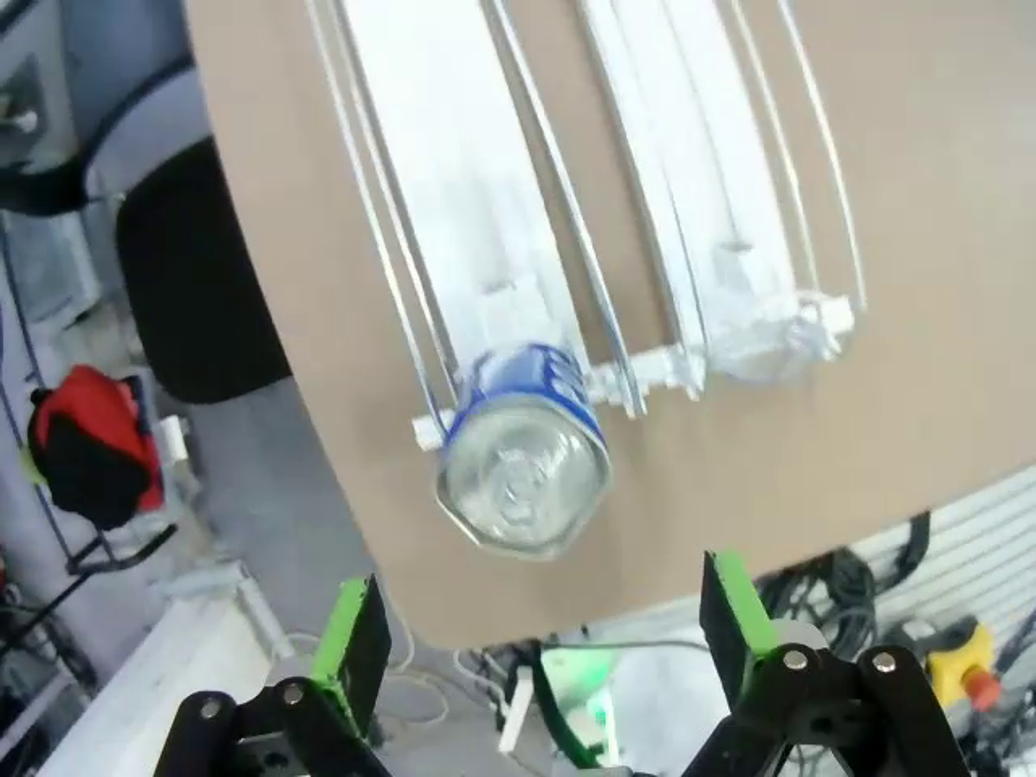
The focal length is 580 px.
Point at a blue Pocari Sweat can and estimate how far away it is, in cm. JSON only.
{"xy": [523, 457], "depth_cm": 17.0}
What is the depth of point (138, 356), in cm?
122.9
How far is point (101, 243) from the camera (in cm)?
108.7
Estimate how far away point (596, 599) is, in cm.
35.4
